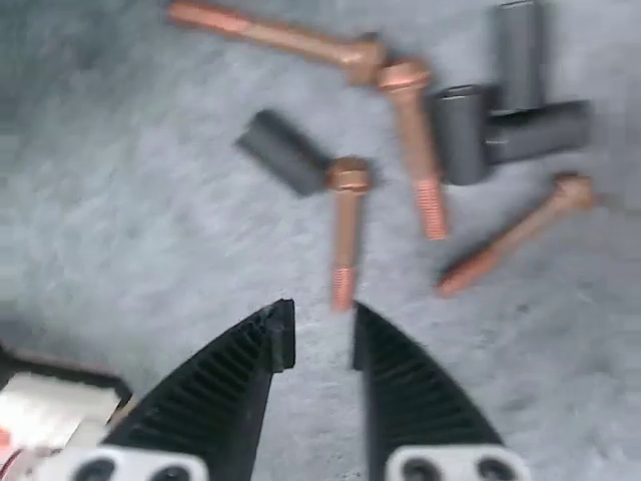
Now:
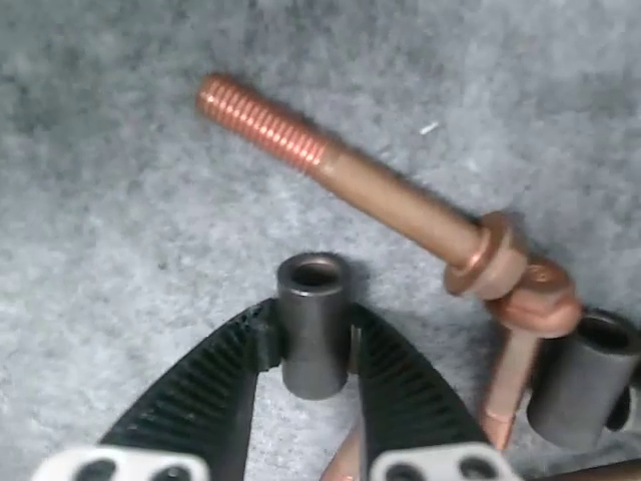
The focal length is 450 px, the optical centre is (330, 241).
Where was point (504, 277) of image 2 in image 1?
[367, 60]
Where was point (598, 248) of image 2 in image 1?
[434, 40]
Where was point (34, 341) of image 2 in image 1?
[116, 225]
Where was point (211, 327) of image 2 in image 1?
[222, 178]
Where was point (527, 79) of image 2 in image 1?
out of view
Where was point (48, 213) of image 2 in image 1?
[107, 122]
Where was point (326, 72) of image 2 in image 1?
out of view
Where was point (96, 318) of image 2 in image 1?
[151, 193]
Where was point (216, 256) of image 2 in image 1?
[211, 121]
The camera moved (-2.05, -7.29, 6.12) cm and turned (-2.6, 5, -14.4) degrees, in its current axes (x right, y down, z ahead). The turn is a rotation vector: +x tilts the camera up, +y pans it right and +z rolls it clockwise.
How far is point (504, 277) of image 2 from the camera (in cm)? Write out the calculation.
Same point in image 1: (367, 60)
Lens distortion: small
Corrected for the turn = (367, 60) rotated by (2.6, -5, 14.4) degrees = (375, 48)
Disparity in y = 48 - 277 = -229 px
Pixels from centre = 48 - 241 = -193 px
Depth = (focal length * move down - pixels from centre * move ahead) / disparity = (450 * (-7.29) - (-193) * 6.12) / (-229) = (-3280.5 - (-1181.16)) / (-229) = -2099.34 / (-229) = 9.2 cm
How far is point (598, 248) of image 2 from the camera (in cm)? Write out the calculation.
Same point in image 1: (434, 40)
Lens distortion: small
Corrected for the turn = (434, 40) rotated by (2.6, -5, 14.4) degrees = (444, 47)
Disparity in y = 47 - 248 = -201 px
Pixels from centre = 47 - 241 = -194 px
Depth = (focal length * move down - pixels from centre * move ahead) / disparity = (450 * (-7.29) - (-194) * 6.12) / (-201) = (-3280.5 - (-1187.28)) / (-201) = -2093.22 / (-201) = 10.4 cm
